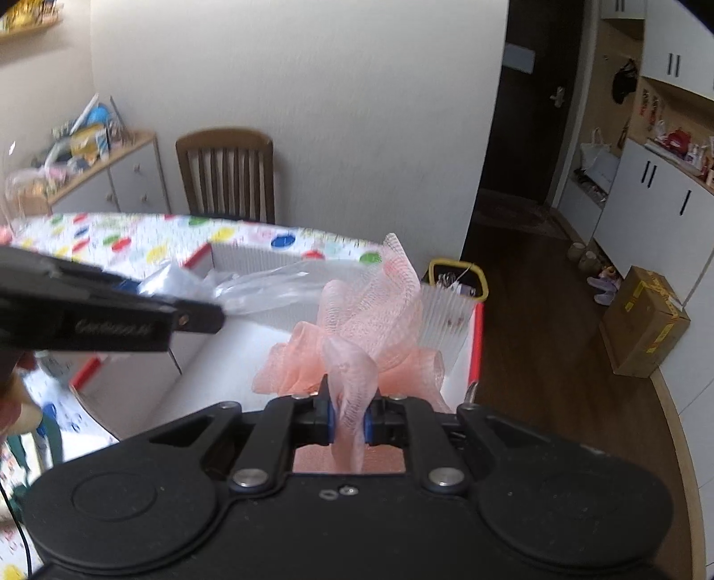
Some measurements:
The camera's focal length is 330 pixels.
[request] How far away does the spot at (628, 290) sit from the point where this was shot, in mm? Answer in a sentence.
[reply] The camera sees the spot at (628, 290) at a depth of 1186 millimeters.
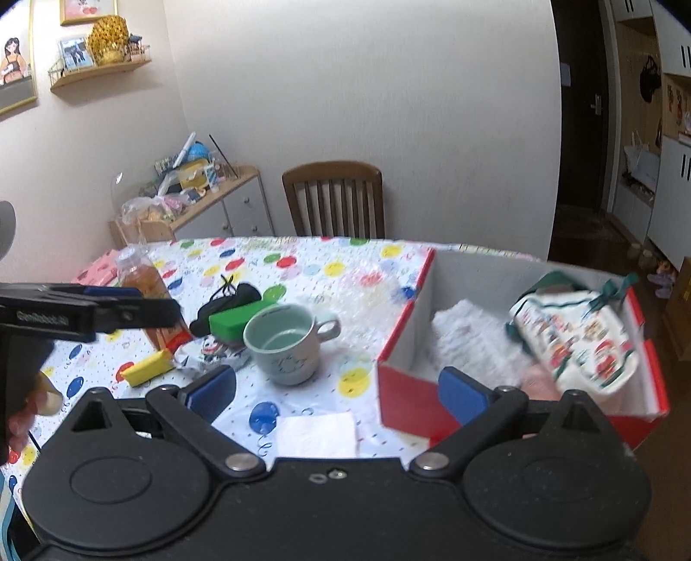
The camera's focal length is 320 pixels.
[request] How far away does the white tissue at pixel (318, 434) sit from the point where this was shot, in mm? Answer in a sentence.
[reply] The camera sees the white tissue at pixel (318, 434) at a depth of 328 millimeters.
